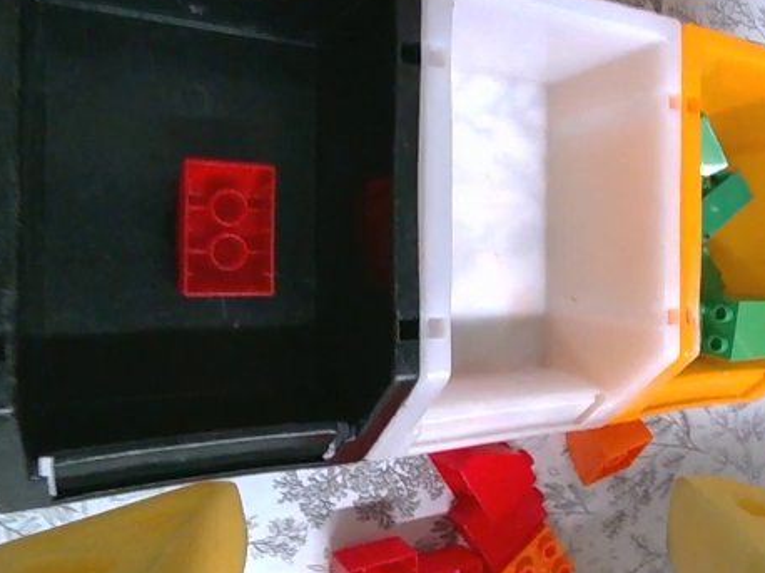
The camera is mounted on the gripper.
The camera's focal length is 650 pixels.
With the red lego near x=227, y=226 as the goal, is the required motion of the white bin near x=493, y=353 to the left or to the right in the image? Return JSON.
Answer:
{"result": "left"}
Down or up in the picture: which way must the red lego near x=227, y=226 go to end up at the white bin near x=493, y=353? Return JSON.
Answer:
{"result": "down"}
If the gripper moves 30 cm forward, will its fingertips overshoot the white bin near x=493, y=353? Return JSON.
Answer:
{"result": true}
